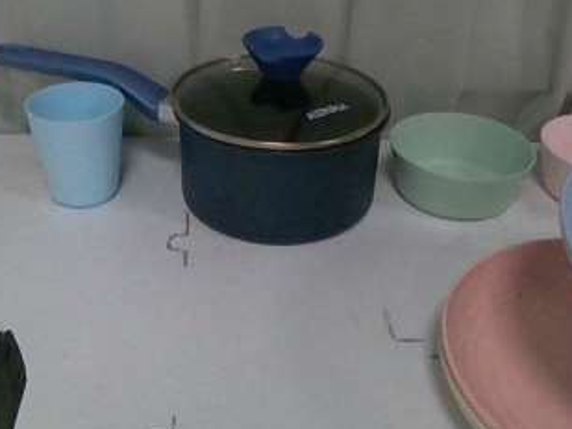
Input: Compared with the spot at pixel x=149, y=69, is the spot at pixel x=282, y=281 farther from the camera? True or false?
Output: False
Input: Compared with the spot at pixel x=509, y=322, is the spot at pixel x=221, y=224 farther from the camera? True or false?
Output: True
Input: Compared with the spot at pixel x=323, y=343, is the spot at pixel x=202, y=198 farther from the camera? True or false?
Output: True
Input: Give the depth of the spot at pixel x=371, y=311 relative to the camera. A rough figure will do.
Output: From where the picture was taken, the spot at pixel x=371, y=311 is about 51 cm away.
